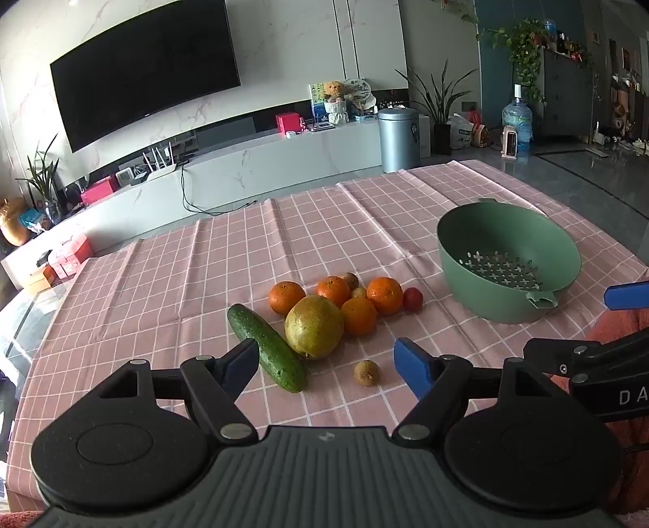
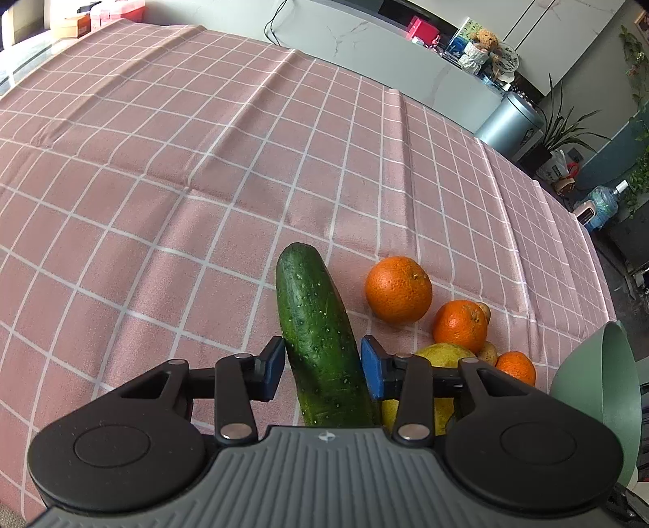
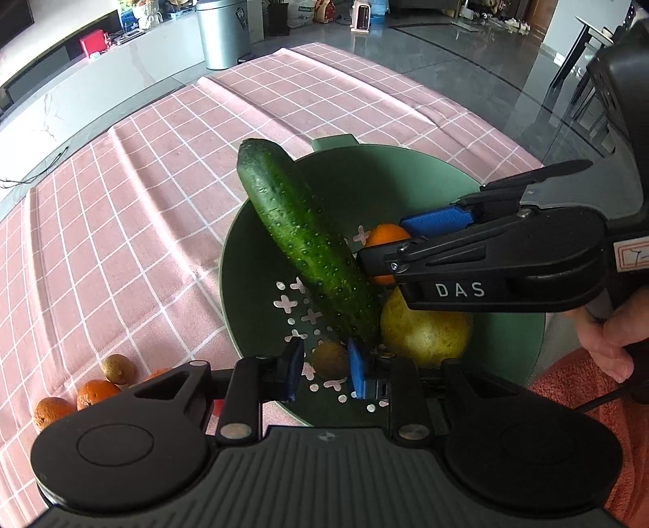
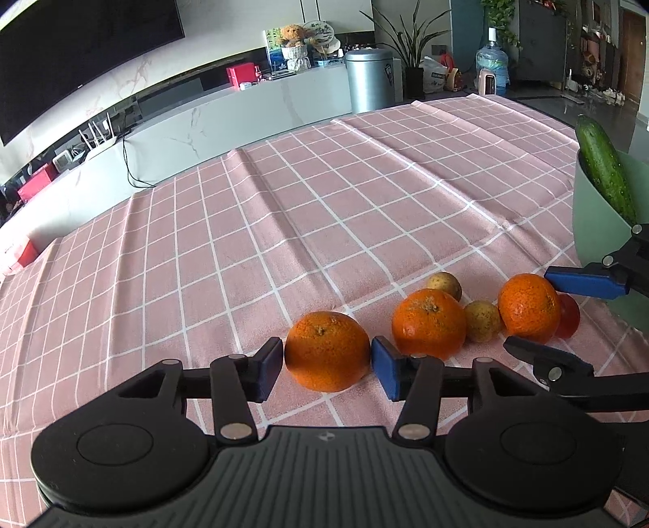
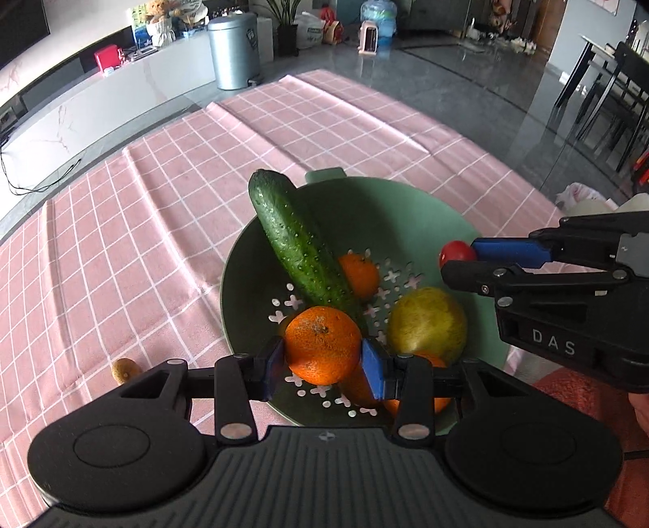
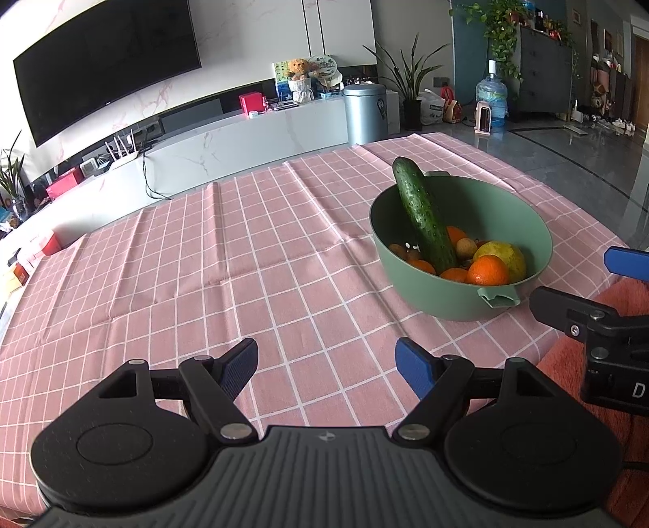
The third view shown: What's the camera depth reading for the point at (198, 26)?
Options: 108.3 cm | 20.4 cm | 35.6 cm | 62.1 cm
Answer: 108.3 cm
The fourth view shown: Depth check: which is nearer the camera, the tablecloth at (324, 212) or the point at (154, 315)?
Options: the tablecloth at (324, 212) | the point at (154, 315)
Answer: the point at (154, 315)
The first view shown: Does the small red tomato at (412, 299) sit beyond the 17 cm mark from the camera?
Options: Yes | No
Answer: Yes
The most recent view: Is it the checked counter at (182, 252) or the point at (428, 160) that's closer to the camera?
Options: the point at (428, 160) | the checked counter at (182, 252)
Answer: the checked counter at (182, 252)
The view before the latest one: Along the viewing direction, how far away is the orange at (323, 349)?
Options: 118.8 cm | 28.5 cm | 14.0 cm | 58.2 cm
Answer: 14.0 cm
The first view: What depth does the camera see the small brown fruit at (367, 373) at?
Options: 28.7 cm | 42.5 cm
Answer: 28.7 cm
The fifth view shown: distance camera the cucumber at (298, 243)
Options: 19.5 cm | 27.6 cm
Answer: 19.5 cm
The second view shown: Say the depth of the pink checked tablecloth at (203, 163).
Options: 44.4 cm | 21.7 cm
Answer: 21.7 cm
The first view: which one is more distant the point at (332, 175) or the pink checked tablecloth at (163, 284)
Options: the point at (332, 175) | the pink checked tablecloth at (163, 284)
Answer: the point at (332, 175)
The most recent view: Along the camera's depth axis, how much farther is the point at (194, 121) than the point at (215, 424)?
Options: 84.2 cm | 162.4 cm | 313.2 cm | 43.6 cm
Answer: 162.4 cm
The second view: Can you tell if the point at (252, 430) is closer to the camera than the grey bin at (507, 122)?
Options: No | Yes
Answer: Yes
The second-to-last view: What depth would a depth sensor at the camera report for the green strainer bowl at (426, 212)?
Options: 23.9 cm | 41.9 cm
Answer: 23.9 cm
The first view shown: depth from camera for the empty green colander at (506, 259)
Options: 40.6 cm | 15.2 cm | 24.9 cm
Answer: 40.6 cm
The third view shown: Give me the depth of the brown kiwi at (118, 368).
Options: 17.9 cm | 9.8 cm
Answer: 17.9 cm
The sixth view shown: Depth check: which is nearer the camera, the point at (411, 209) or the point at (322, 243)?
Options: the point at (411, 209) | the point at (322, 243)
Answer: the point at (411, 209)
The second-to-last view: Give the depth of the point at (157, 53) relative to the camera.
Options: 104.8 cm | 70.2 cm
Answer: 104.8 cm
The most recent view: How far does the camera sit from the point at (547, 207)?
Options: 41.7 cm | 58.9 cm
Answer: 41.7 cm
